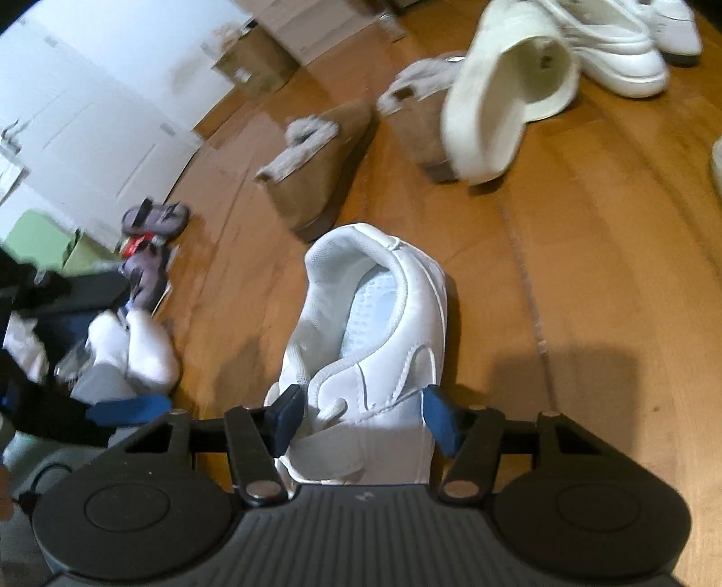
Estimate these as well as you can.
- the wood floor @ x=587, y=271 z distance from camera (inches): 7.2
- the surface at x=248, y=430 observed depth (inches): 3.1
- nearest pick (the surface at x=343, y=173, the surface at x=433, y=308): surface at x=433, y=308
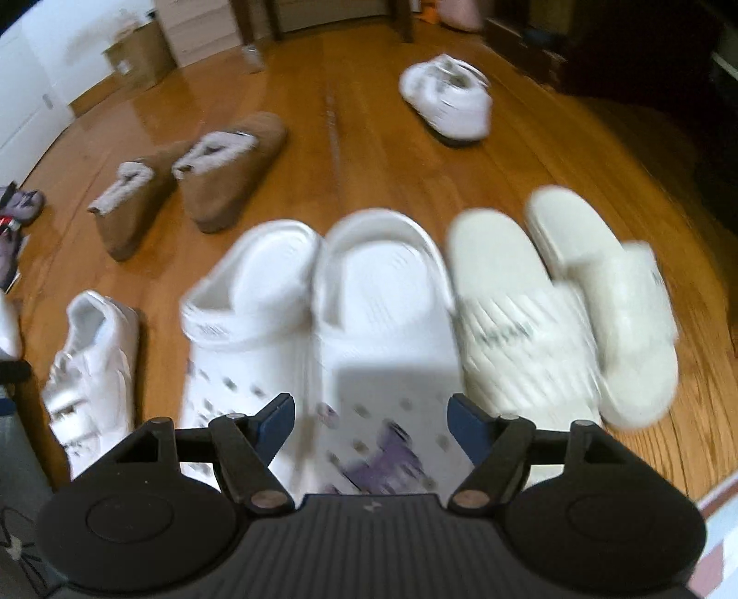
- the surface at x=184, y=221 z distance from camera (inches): 17.1
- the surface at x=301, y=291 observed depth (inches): 9.0
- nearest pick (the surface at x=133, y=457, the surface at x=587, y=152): surface at x=133, y=457
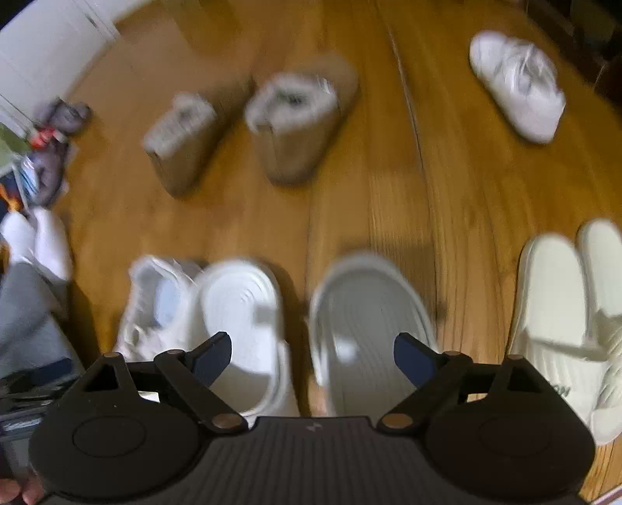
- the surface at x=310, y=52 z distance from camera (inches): 17.2
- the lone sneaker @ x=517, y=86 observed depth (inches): 9.6
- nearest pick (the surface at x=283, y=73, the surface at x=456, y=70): surface at x=456, y=70
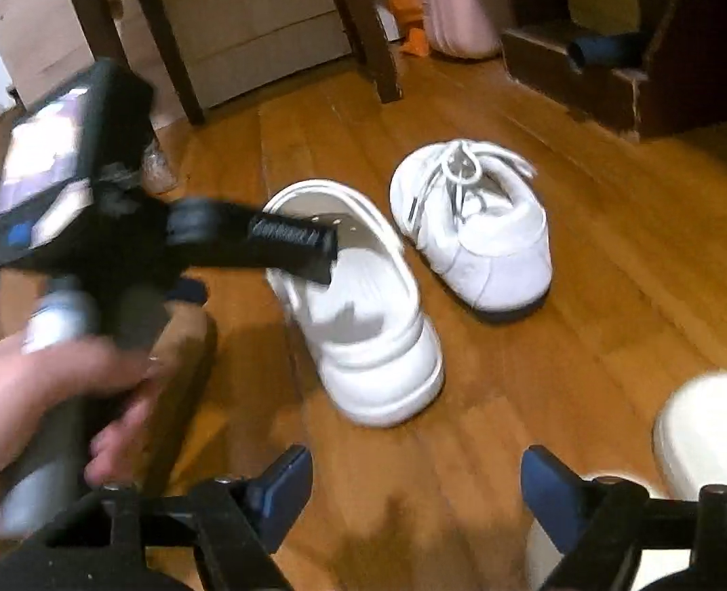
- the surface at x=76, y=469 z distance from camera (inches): 6.6
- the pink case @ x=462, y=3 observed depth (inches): 30.4
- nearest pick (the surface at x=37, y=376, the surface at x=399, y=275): surface at x=37, y=376
